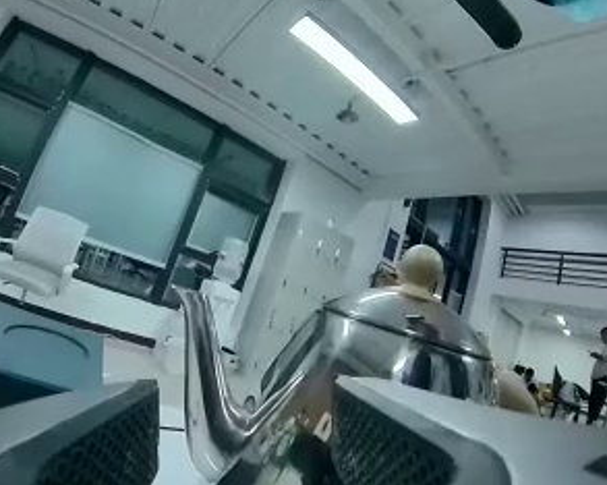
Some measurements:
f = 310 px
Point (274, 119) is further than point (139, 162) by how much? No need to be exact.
0.5 m

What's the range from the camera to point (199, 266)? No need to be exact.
3.5 m

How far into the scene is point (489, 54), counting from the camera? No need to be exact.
1.9 m

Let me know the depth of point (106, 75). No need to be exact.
2.7 m

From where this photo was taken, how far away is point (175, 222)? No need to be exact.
3.2 m

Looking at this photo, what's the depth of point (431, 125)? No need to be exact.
2.9 m

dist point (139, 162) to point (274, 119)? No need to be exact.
1.6 m

